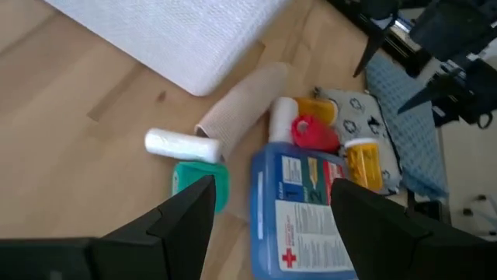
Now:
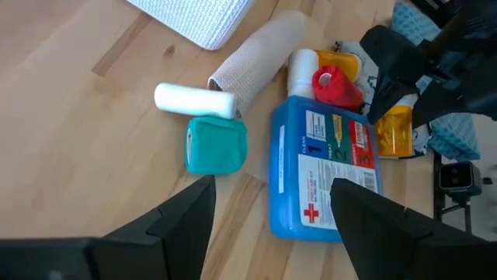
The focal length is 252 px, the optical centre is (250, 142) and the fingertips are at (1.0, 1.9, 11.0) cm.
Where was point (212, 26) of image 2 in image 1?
[201, 77]
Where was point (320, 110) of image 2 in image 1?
[297, 154]
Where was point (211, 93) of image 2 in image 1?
[198, 139]
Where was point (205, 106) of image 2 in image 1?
[191, 151]
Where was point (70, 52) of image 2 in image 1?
[68, 99]
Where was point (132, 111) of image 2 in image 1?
[123, 155]
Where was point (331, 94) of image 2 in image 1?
[308, 139]
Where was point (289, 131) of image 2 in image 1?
[267, 178]
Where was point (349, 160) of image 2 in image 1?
[324, 201]
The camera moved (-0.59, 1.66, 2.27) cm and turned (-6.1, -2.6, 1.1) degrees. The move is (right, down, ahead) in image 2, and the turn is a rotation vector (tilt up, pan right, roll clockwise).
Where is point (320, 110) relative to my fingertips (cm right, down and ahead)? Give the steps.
In image 1: (297, 154)
Lens distortion: small
With the camera's turn undone = (297, 154) rotated by (6.1, 2.6, -1.1) degrees = (309, 126)
Parallax in y = 126 − 110 = 16 px
Pixels from centre = 126 − 142 = -16 px
Depth = (focal length × move down − pixels from centre × move ahead) ÷ parallax = (252 × 1.66 − (-16) × 2.27) ÷ 16 = (418.32 − (-36.32)) ÷ 16 = 454.64 ÷ 16 = 28.4 cm
Right of the camera = (x − centre x) × depth ÷ focal length = (320 − 250) × 28.4 ÷ 252 = 7.9 cm
Down from the camera = (y − centre y) × depth ÷ focal length = (110 − 142) × 28.4 ÷ 252 = -3.6 cm
Offset = (right, down, depth) − fingertips = (7.9, -3.6, 28.4) − (1.0, 1.9, 11.0) = (6.9, -5.5, 17.4) cm
Between the fingers? no
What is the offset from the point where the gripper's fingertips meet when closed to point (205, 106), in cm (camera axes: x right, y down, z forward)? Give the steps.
In image 1: (191, 151)
Lens distortion: small
With the camera's turn undone = (191, 151) rotated by (6.1, 2.6, -1.1) degrees = (203, 125)
Parallax in y = 125 − 106 = 19 px
Pixels from centre = 125 − 142 = -17 px
Depth = (focal length × move down − pixels from centre × move ahead) ÷ parallax = (252 × 1.66 − (-17) × 2.27) ÷ 19 = (418.32 − (-38.59)) ÷ 19 = 456.91 ÷ 19 = 24.0 cm
Right of the camera = (x − centre x) × depth ÷ focal length = (205 − 250) × 24.0 ÷ 252 = -4.3 cm
Down from the camera = (y − centre y) × depth ÷ focal length = (106 − 142) × 24.0 ÷ 252 = -3.4 cm
Offset = (right, down, depth) − fingertips = (-4.3, -3.4, 24.0) − (1.0, 1.9, 11.0) = (-5.3, -5.3, 13.0) cm
Between the fingers? no
